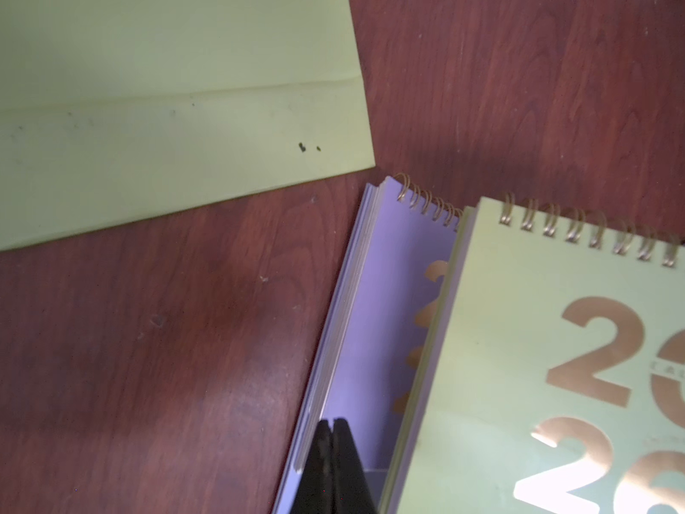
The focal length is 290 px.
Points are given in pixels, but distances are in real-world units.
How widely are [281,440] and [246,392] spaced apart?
3.1 cm

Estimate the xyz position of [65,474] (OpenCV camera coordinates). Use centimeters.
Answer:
(-10.5, 7.7, 10.5)

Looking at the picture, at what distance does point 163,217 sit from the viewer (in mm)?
113

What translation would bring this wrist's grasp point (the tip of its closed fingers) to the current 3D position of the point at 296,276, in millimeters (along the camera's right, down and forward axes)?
(-20, -42, 43)

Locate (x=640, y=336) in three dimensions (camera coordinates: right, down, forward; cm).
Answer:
(11.0, 2.7, 10.8)

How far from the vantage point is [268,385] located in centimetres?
13.6

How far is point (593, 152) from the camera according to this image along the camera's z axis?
0.237 m

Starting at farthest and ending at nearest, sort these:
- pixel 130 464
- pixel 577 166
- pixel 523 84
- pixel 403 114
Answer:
pixel 577 166
pixel 523 84
pixel 403 114
pixel 130 464

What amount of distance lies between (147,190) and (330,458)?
107 millimetres

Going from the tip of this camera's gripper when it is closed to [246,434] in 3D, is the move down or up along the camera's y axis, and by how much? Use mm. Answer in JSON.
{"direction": "down", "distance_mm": 27}

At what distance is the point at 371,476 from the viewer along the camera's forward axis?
0.474ft

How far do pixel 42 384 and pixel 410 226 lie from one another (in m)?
0.162

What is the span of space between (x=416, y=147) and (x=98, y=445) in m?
0.193

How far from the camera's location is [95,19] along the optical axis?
0.323 ft

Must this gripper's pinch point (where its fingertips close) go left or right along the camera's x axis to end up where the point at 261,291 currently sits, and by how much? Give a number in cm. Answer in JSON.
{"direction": "left", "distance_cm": 3.5}

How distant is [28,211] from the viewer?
94mm

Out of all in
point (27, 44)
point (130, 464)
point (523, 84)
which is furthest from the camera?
point (523, 84)

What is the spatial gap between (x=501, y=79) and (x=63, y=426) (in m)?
0.276

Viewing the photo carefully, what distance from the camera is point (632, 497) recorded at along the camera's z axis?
10.9cm

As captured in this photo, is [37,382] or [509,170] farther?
[509,170]

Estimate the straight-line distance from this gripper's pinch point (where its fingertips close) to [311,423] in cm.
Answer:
5.2

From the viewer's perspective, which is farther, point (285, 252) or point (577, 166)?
point (577, 166)

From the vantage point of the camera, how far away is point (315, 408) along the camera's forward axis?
13.9 centimetres

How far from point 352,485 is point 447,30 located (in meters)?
0.204

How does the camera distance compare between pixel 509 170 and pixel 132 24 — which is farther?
pixel 509 170

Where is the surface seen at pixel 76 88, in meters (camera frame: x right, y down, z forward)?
(-0.093, -0.055, 0.098)

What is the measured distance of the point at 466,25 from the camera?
17.0 cm
